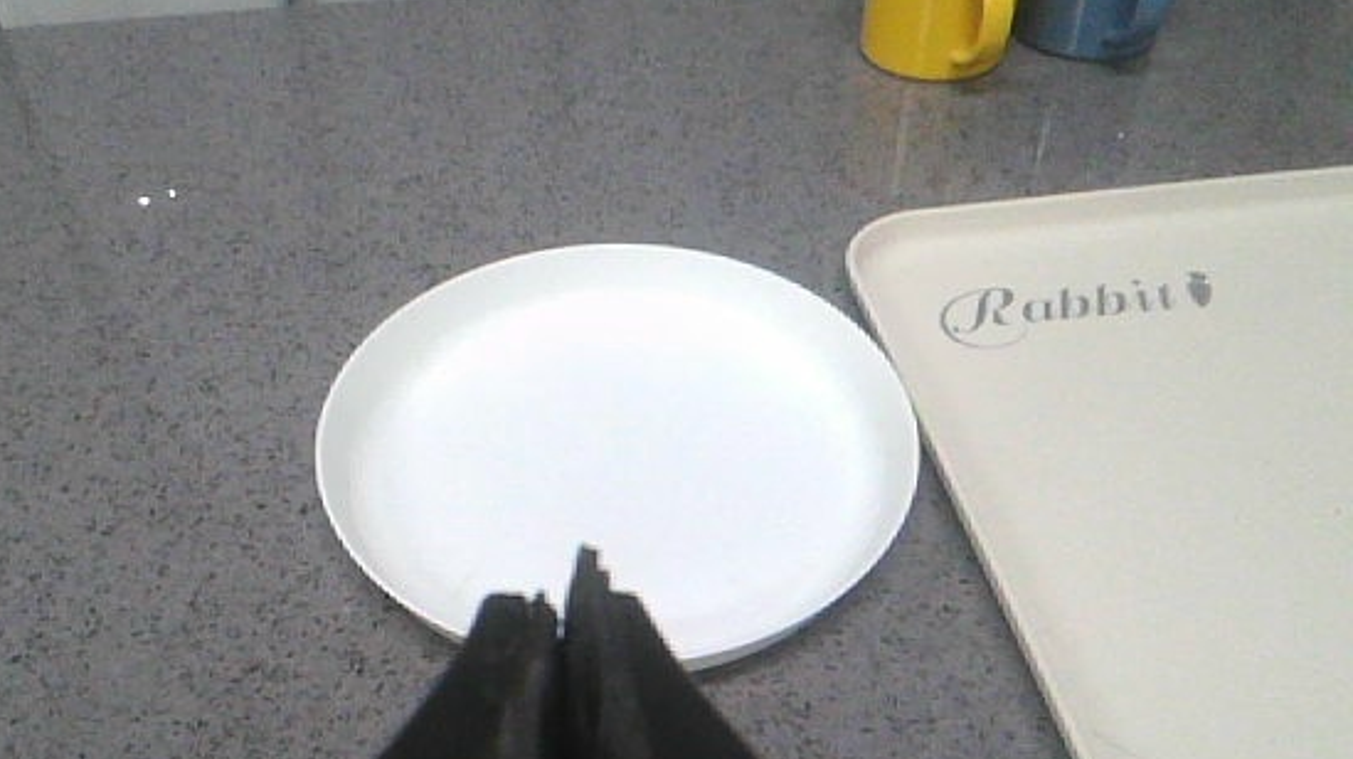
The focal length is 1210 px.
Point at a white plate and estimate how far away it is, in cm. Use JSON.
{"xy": [666, 410], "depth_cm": 40.9}
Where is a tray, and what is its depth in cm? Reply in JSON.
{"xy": [1125, 361], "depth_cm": 41.0}
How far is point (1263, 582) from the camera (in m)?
0.340
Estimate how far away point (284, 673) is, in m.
0.337
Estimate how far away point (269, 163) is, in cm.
54.0
